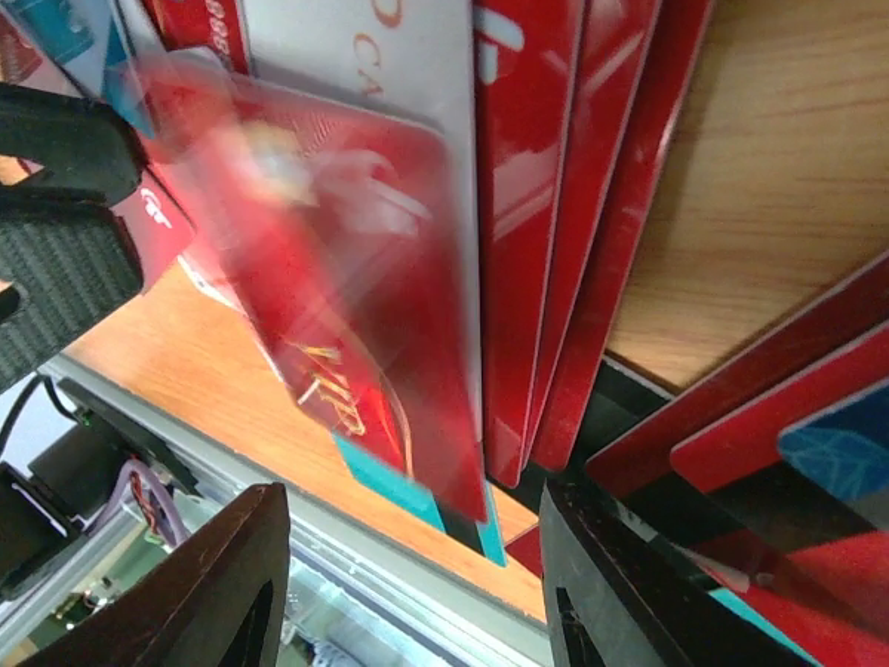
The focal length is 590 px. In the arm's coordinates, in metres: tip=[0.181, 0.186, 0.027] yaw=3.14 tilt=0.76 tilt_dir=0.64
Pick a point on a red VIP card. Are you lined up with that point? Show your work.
Red VIP card: pixel (679, 58)
Spot straight below the gripper: (463, 450)
Gap right in the image ≈ 0.012 m
Gap up in the image ≈ 0.074 m
Image right, in the arm's axes = (cos(yaw), sin(yaw)) = (cos(3.14), sin(3.14)) = (-1.000, 0.002)
Image up, in the arm's axes = (-sin(yaw), cos(yaw)) = (-0.002, -1.000)
Move = gap right × image right + gap up × image up = 0.012 × (-1.000, 0.002) + 0.074 × (-0.002, -1.000) = (-0.012, -0.074) m
Target = tip + move = (0.181, 0.186) + (-0.012, -0.074) = (0.169, 0.112) m
Distance to move = √((-0.012)² + (-0.074)²) = 0.075 m
Lined up (within 0.02 m)? 0.075 ≥ 0.02, so no
